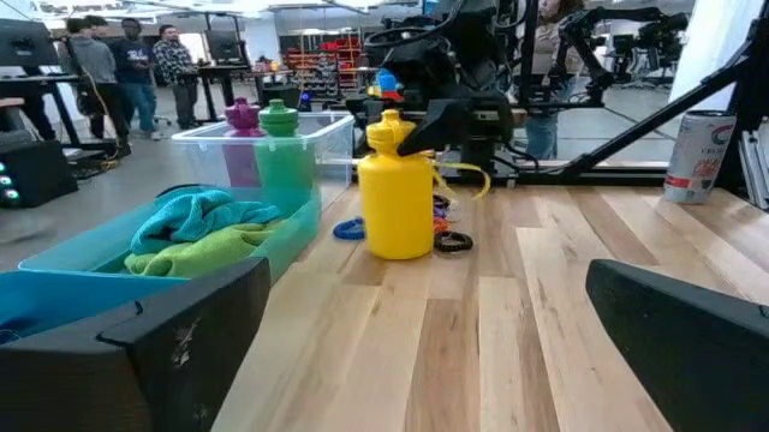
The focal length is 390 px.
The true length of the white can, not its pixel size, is 5.9 inches.
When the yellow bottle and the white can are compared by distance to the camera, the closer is the yellow bottle.
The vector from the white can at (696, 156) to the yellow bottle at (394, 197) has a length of 20.6 inches.
